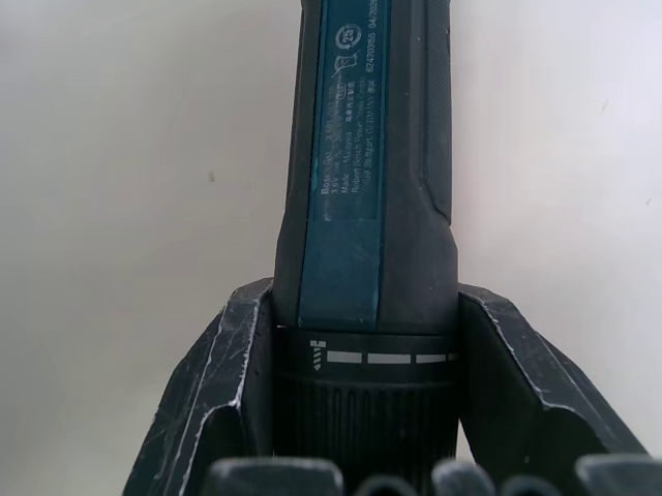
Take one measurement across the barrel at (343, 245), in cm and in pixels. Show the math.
Physical span ≈ 3.3 cm
Edge pixels: (277, 247), (454, 244)
Apparent span = √((454 - 277)² + (247 - 244)²) = 177 px
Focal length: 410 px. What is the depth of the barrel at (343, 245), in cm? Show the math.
Distance from the camera = focal length · physical span / apparent span = 410 · 3.3 / 177 = 7.6 cm
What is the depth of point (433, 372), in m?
0.072
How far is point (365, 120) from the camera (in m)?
0.077
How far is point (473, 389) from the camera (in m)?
0.076
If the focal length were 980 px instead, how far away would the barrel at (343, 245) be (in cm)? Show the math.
Distance from the camera = focal length · physical span / apparent span = 980 · 3.3 / 177 = 18.3 cm
